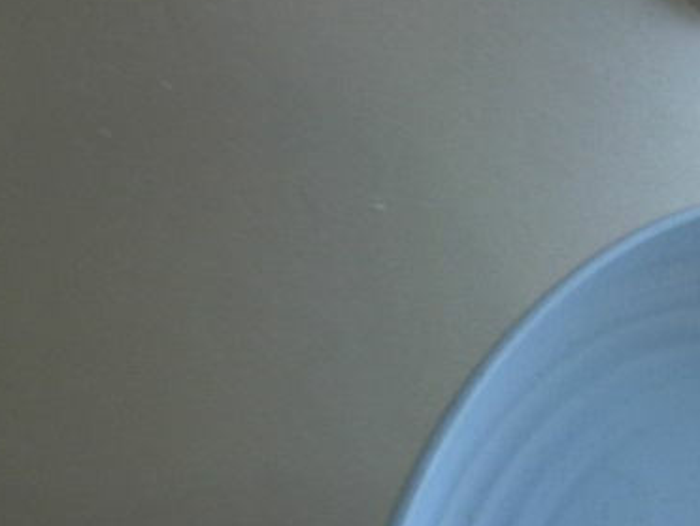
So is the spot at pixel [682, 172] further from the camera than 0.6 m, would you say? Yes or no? no
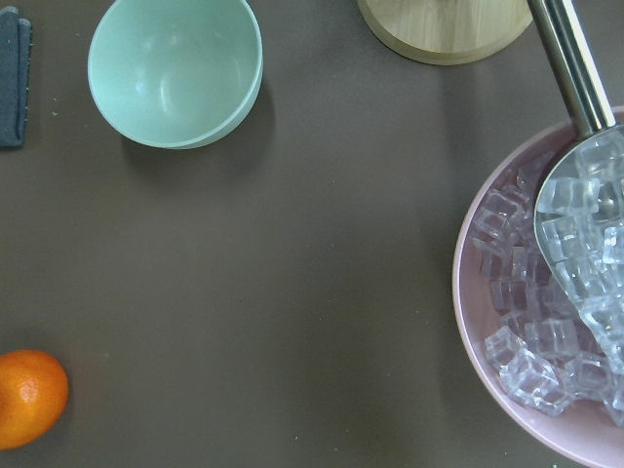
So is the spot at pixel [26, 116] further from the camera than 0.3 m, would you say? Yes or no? yes
